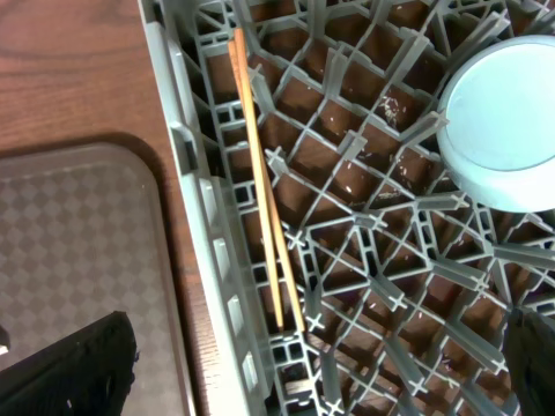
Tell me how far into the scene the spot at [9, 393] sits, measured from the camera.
6.6 cm.

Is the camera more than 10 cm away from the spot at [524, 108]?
yes

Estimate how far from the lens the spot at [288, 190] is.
I'd say 32.0 cm.

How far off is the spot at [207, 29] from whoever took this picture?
Close to 32.3 cm.

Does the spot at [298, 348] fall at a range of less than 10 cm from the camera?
no

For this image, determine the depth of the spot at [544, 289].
Its depth is about 29.2 cm.

